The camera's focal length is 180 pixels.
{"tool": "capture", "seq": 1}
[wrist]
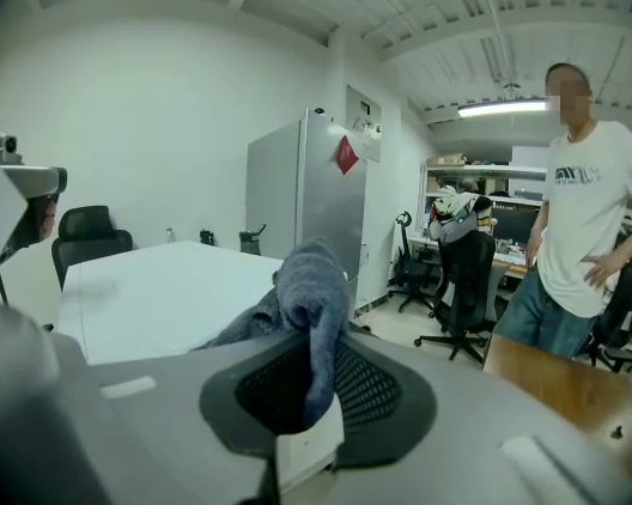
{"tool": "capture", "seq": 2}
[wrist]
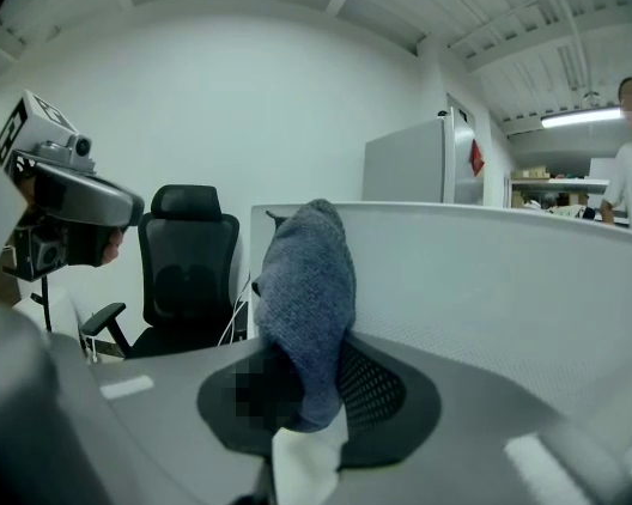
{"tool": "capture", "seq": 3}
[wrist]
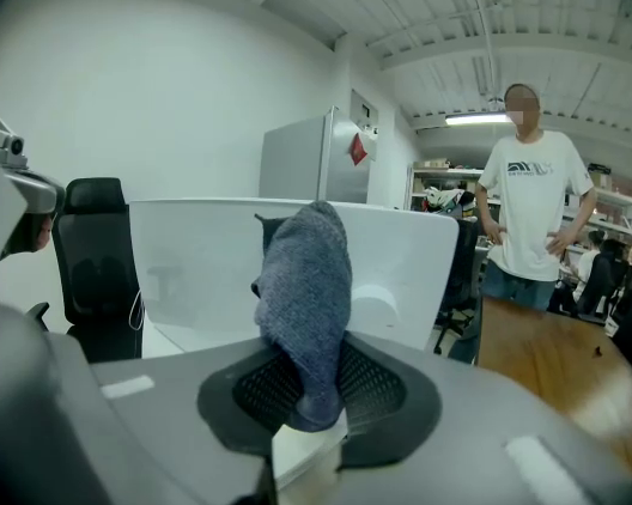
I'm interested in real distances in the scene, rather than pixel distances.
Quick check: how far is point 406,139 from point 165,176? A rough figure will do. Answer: 336 centimetres
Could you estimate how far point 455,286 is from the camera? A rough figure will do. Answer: 115 centimetres
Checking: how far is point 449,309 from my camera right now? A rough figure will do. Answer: 115 centimetres
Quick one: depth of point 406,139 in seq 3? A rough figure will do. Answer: 258 centimetres
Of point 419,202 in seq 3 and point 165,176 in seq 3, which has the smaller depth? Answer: point 165,176 in seq 3
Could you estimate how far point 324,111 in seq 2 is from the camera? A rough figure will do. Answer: 96 centimetres
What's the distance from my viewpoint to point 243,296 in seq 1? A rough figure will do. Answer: 20 centimetres
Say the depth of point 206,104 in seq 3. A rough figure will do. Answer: 83 centimetres
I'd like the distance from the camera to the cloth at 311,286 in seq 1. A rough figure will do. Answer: 10 centimetres
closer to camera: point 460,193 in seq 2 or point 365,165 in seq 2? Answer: point 460,193 in seq 2
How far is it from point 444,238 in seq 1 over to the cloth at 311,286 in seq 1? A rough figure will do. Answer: 109 centimetres
